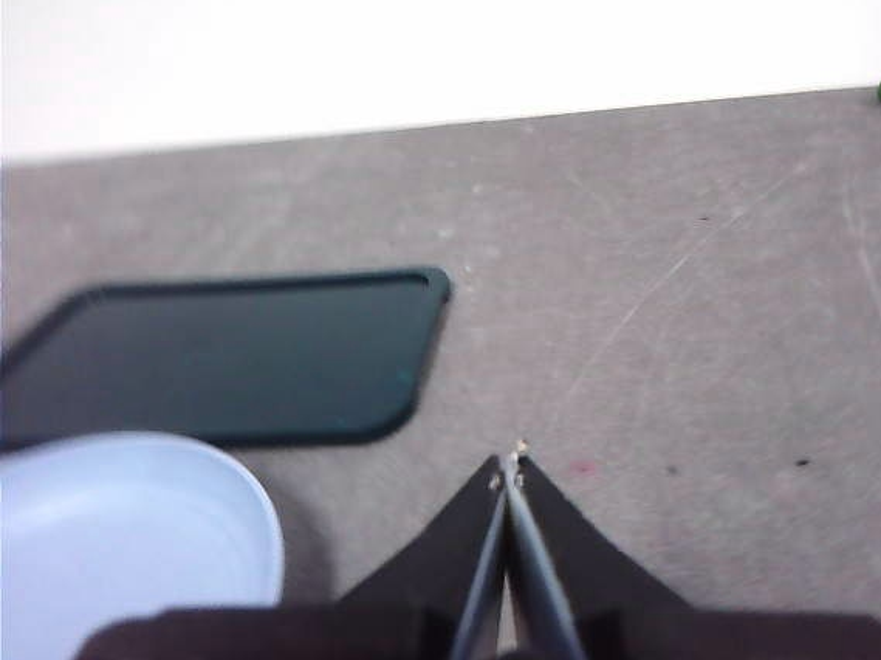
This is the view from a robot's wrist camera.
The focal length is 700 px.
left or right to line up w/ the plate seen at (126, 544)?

left

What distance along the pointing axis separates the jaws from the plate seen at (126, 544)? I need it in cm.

14.2

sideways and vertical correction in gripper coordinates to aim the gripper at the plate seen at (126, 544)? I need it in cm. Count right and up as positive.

-16.3, -11.7

